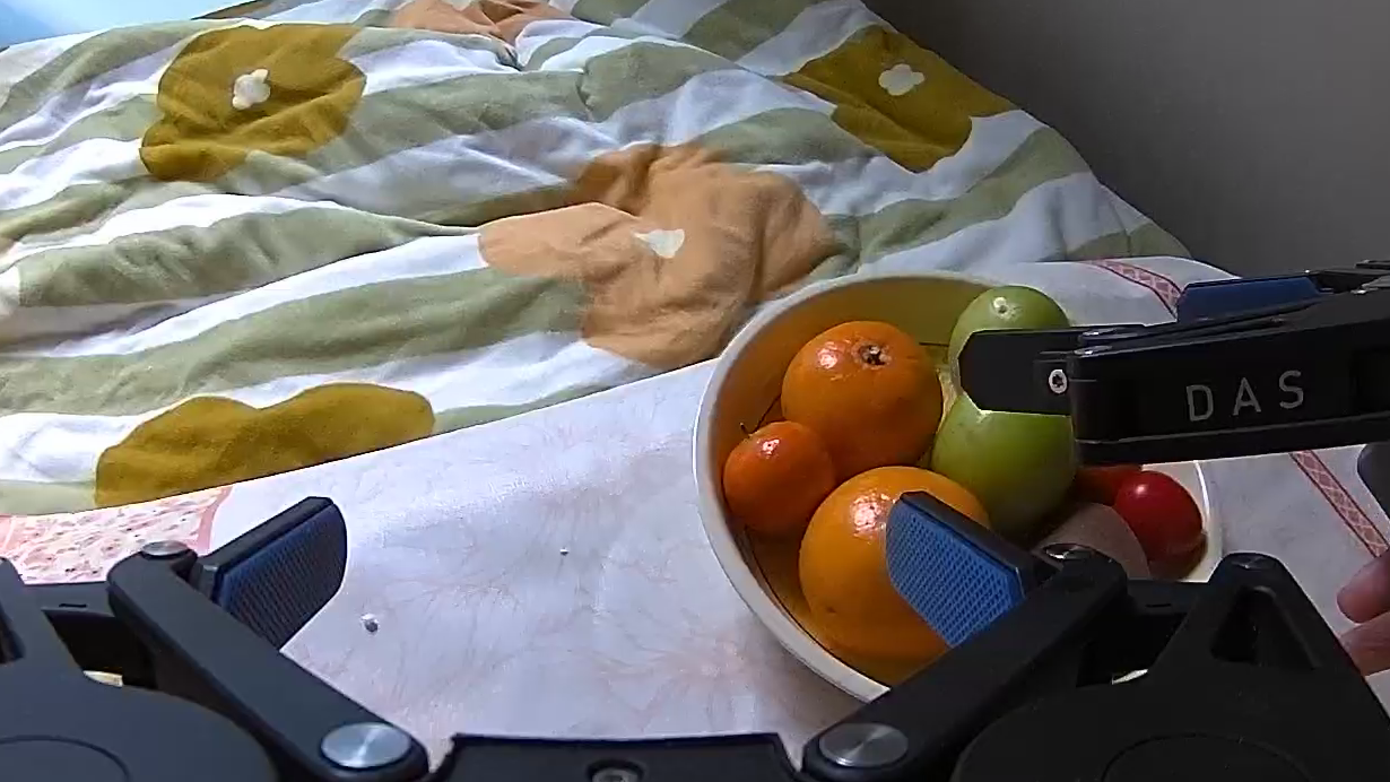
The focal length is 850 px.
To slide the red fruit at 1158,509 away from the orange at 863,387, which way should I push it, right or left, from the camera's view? Right.
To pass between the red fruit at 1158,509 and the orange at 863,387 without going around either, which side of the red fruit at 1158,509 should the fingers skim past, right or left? Left.
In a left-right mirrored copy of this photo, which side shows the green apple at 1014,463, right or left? Left.
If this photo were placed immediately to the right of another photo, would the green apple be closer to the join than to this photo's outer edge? No.
